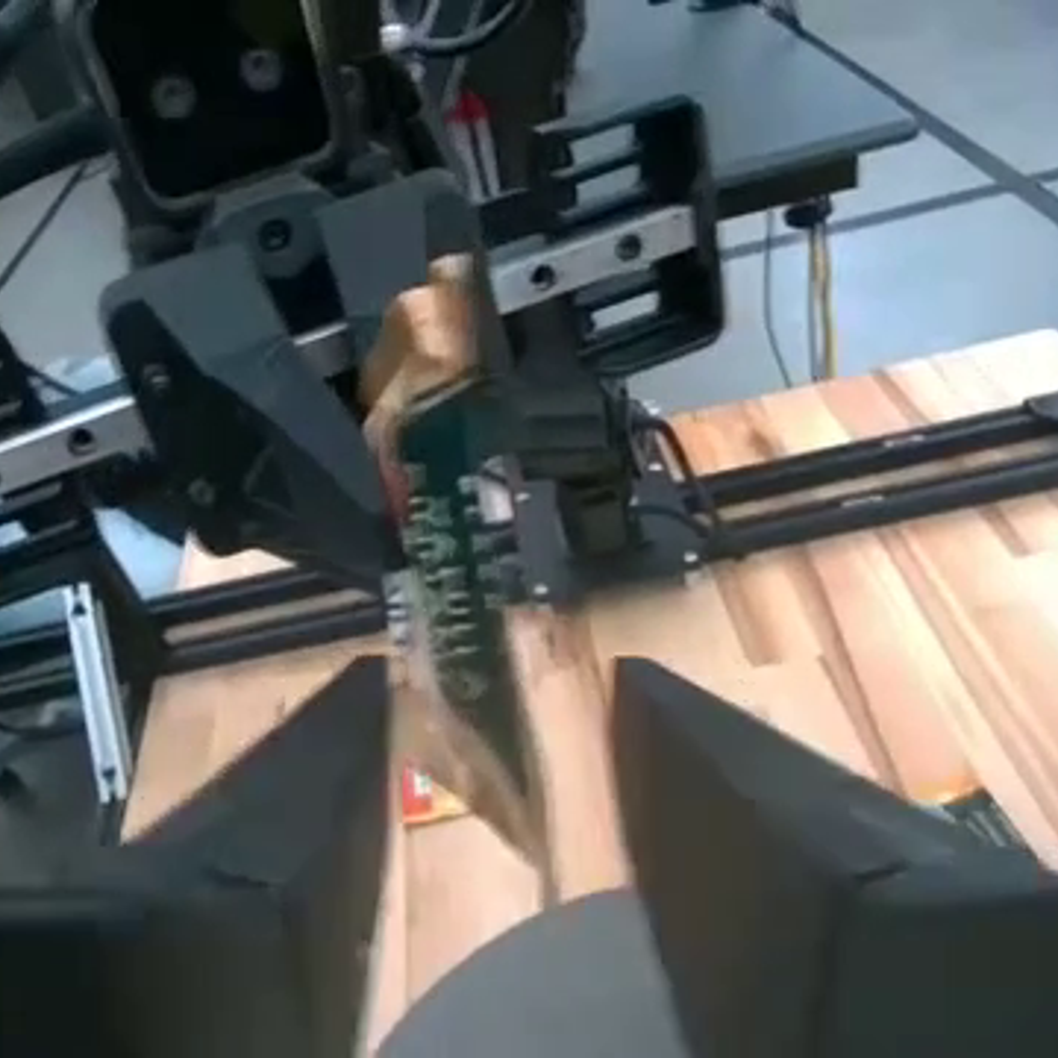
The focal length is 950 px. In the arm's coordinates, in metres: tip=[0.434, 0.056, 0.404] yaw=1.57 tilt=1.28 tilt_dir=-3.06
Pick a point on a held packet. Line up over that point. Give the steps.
Held packet: pixel (456, 574)
Where the gripper would land: below the picture
Error right in the picture: about -0.005 m
Error up in the picture: about 0.018 m
Picture right, in the arm's axes = (cos(yaw), sin(yaw)) = (cos(1.57), sin(1.57)) = (0.001, 1.000)
Picture up, in the arm's axes = (-sin(yaw), cos(yaw)) = (-1.000, 0.001)
Move = error right * picture right + error up * picture up = -0.005 * (0.001, 1.000) + 0.018 * (-1.000, 0.001) = (-0.018, -0.005) m
Target = tip + move = (0.434, 0.056) + (-0.018, -0.005) = (0.416, 0.051) m
Distance to move = sqrt((-0.018)^2 + (-0.005)^2) = 0.019 m
Lined up before the move (within 0.02 m)? 0.019 < 0.02, so yes
